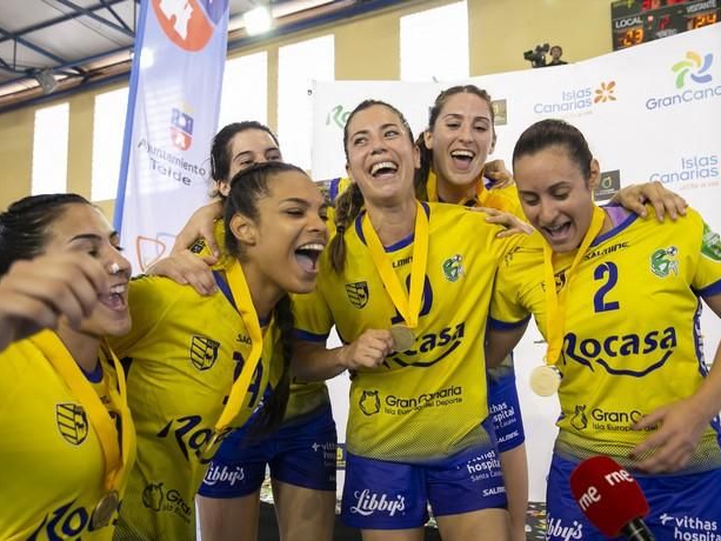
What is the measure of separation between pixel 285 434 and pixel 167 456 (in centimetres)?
72

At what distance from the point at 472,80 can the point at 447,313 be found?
354 centimetres

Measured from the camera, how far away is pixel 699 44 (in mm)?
4469

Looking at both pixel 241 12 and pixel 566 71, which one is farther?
pixel 241 12

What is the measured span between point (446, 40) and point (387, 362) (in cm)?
715

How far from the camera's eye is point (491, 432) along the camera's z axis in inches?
87.9

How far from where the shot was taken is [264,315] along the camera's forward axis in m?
2.10

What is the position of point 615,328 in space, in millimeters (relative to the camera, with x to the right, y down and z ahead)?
(724, 165, 1803)

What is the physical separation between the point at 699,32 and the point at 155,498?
4592 mm

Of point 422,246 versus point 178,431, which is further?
point 422,246

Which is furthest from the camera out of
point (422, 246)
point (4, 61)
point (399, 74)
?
point (4, 61)

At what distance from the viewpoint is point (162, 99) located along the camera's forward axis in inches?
156

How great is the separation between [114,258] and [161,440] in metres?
0.58

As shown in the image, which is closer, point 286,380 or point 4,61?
point 286,380

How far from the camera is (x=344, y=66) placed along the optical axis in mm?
9166

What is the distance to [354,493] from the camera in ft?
7.12

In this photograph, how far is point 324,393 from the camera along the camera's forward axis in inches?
104

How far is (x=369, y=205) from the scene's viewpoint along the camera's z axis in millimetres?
2396

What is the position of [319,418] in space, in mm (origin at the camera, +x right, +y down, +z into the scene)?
(-167, 598, 2583)

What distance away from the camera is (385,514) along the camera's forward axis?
2109 millimetres

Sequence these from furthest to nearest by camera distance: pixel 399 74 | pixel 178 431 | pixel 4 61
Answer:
pixel 4 61 → pixel 399 74 → pixel 178 431

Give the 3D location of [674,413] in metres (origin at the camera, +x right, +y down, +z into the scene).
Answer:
(0.83, 0.38, 1.68)

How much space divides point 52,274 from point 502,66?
7.87m
